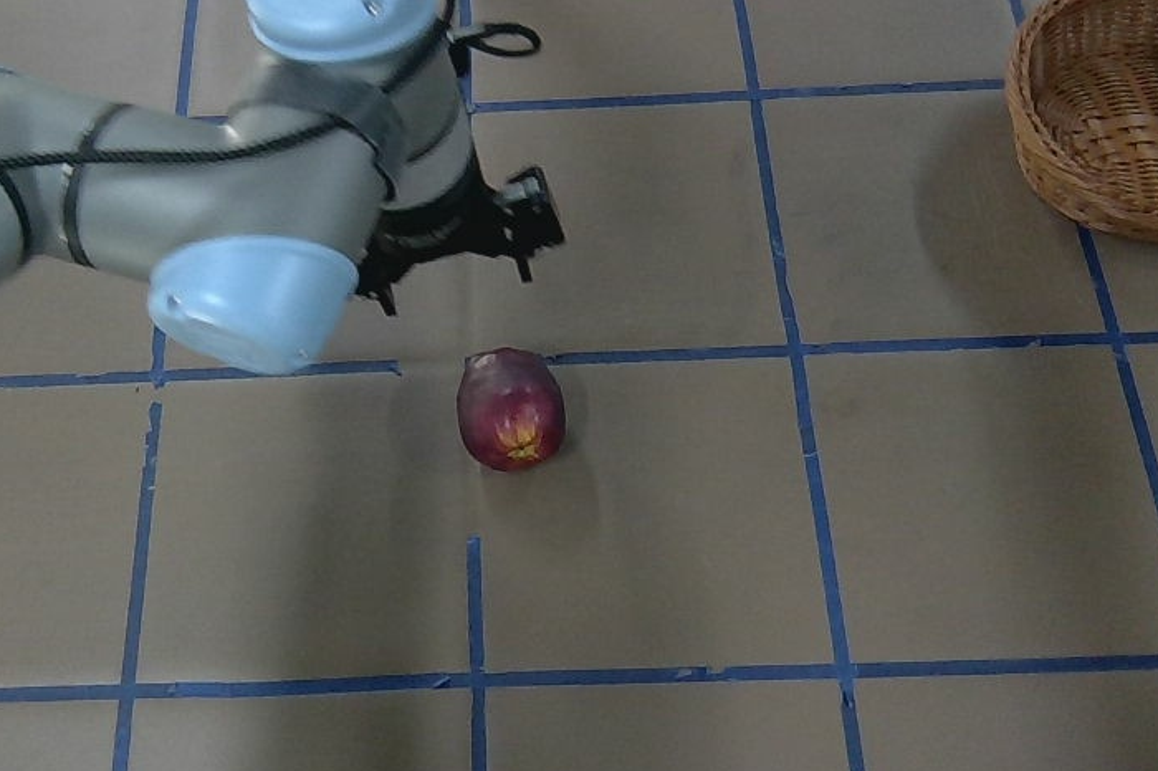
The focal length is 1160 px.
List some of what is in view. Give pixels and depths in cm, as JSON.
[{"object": "dark purple apple", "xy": [512, 411], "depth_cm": 79.0}, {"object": "oval wicker basket", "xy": [1124, 91], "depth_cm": 93.7}]
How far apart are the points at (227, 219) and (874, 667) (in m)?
0.55
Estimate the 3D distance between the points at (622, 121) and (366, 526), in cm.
40.5
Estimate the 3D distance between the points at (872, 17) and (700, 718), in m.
0.62
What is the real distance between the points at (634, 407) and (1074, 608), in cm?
32.5
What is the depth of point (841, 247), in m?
0.91
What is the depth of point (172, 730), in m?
0.78
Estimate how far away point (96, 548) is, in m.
0.84
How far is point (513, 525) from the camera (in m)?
0.83
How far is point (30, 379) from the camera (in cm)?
90.1
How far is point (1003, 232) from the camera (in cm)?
90.5
